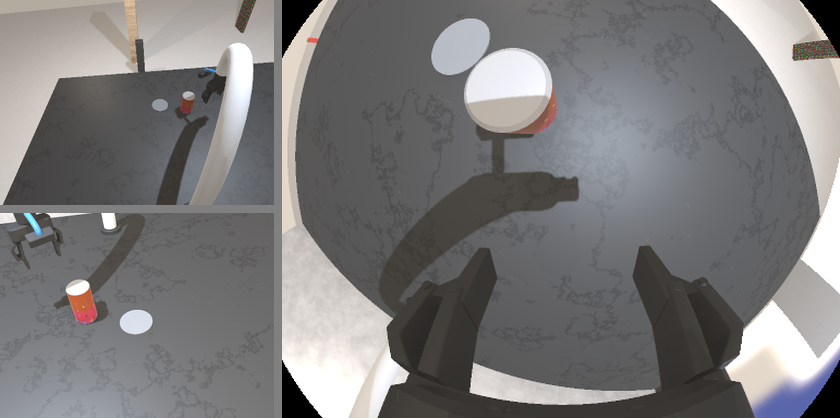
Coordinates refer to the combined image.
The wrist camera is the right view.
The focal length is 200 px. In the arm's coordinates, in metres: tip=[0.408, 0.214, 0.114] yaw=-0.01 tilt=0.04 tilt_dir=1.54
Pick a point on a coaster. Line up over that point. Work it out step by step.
Coaster: pixel (461, 47)
Going straight down, the gripper lands at: (563, 188)
Error right in the image ≈ -0.139 m
Error up in the image ≈ 0.217 m
Image right, in the arm's axes = (cos(yaw), sin(yaw)) = (cos(-0.01), sin(-0.01)) = (1.000, -0.010)
Image up, in the arm's axes = (-sin(yaw), cos(yaw)) = (0.010, 1.000)
Move = error right * image right + error up * image up = -0.139 * (1.000, -0.010) + 0.217 * (0.010, 1.000) = (-0.137, 0.218) m
Goal = tip + move = (0.408, 0.214) + (-0.137, 0.218) = (0.271, 0.432) m
Distance to move = sqrt((-0.137)^2 + 0.218^2) = 0.257 m
Lined up before moving (within 0.02 m)? 0.257 >= 0.02, so no
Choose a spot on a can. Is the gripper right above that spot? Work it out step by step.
Can: pixel (511, 93)
Going straight down, the gripper lands at: (563, 188)
Error right in the image ≈ -0.034 m
Error up in the image ≈ 0.102 m
Image right, in the arm's axes = (cos(yaw), sin(yaw)) = (cos(-0.01), sin(-0.01)) = (1.000, -0.010)
Image up, in the arm's axes = (-sin(yaw), cos(yaw)) = (0.010, 1.000)
Move = error right * image right + error up * image up = -0.034 * (1.000, -0.010) + 0.102 * (0.010, 1.000) = (-0.033, 0.102) m
Goal = tip + move = (0.408, 0.214) + (-0.033, 0.102) = (0.375, 0.316) m
Distance to move = sqrt((-0.033)^2 + 0.102^2) = 0.107 m
Lined up (within 0.02 m)? 0.107 >= 0.02, so no
